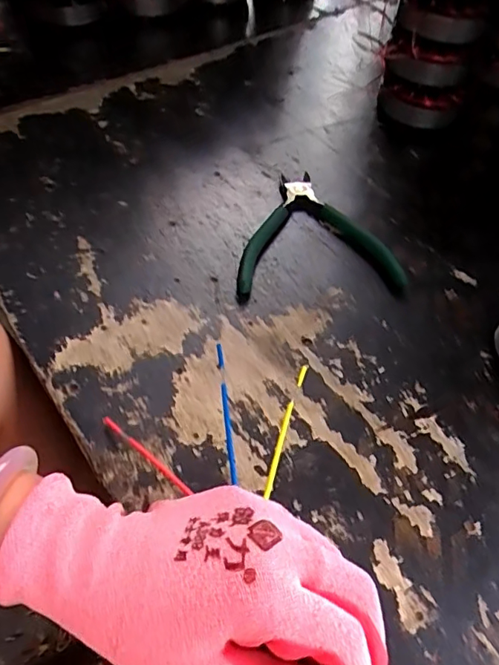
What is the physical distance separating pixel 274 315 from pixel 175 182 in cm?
18.0

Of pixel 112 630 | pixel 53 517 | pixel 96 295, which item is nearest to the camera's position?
pixel 112 630

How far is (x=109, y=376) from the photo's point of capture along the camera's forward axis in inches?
13.76

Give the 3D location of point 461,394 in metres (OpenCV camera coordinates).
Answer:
(0.146, 0.043, 0.359)

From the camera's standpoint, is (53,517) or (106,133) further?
(106,133)

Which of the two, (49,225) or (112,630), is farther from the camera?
(49,225)

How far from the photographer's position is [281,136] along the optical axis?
1.746ft

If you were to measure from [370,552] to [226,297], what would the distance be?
20.4 centimetres

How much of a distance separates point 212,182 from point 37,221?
159 millimetres

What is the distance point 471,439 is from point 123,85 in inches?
19.80

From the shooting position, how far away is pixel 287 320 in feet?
1.281

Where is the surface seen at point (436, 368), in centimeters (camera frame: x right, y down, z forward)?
(13.4, 2.6, 37.3)

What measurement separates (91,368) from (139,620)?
0.195 m

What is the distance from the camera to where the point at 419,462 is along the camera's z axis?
0.326 metres

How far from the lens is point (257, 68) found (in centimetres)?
60.0

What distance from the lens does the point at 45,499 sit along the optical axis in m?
0.219

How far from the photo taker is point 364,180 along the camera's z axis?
48.9 centimetres

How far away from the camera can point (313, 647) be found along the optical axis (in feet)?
0.611

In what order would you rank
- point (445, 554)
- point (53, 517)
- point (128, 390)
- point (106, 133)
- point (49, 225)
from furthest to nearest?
point (106, 133) > point (49, 225) > point (128, 390) > point (445, 554) > point (53, 517)

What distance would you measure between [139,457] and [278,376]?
0.107 meters

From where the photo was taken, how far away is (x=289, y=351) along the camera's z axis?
14.70 inches

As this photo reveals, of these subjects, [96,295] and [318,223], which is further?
[318,223]

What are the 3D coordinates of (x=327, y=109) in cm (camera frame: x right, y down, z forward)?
(8.3, -23.9, 55.8)
